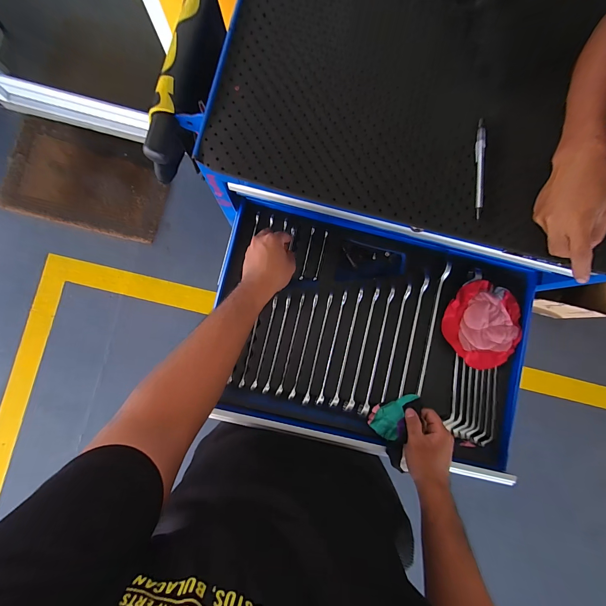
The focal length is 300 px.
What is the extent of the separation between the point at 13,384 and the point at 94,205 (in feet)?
2.815

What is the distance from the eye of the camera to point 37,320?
1.324 m

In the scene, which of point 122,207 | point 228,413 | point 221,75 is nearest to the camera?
point 221,75

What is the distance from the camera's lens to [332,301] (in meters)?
0.564

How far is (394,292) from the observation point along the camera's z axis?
0.565 metres

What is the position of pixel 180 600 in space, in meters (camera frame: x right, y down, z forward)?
(-0.070, 0.169, 0.170)

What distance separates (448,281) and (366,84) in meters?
0.358

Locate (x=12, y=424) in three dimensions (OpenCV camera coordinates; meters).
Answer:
(-1.233, 0.515, 1.268)

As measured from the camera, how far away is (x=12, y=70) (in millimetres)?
1500

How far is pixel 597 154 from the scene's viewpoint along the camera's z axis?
373 millimetres

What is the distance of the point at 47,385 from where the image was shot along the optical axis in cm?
130.5

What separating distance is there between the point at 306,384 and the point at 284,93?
0.475m

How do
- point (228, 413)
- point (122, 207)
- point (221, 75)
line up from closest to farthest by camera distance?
point (221, 75), point (228, 413), point (122, 207)

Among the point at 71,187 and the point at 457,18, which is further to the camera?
the point at 71,187

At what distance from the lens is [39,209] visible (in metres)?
1.382

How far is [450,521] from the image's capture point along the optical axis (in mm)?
427

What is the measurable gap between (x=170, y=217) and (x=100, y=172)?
0.400m

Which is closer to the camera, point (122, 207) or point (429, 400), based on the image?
point (429, 400)

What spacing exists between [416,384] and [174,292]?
1187mm

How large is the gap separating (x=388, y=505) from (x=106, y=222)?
1.546 meters

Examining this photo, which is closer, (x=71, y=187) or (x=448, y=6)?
(x=448, y=6)

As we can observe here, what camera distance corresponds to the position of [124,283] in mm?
1347

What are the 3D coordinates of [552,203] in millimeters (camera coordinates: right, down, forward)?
(333, -133, 398)
